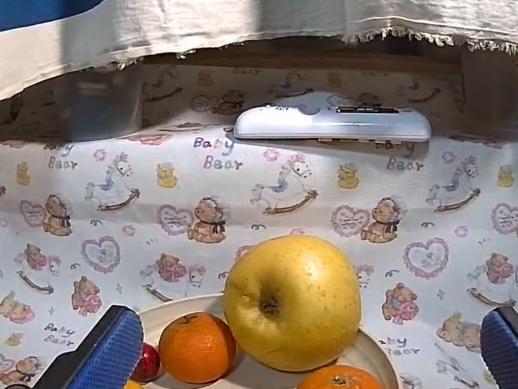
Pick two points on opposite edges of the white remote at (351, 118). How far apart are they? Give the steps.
Physical span ≈ 13.5 cm
Edge pixels: (238, 117), (427, 120)
Apparent span = √((427 − 238)² + (120 − 117)²) = 189 px
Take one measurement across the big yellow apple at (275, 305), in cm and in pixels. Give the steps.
Physical span ≈ 8.1 cm
Edge pixels: (224, 314), (359, 292)
Apparent span = √((359 − 224)² + (314 − 292)²) = 137 px
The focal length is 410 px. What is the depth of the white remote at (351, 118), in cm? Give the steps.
Distance from the camera = focal length × physical span ÷ apparent span = 410 × 13.5 ÷ 189 = 29.3 cm
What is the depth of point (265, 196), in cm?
29.5
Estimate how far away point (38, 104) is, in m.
0.37
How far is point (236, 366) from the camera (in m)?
0.25
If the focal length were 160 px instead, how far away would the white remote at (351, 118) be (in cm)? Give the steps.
Distance from the camera = focal length × physical span ÷ apparent span = 160 × 13.5 ÷ 189 = 11.4 cm
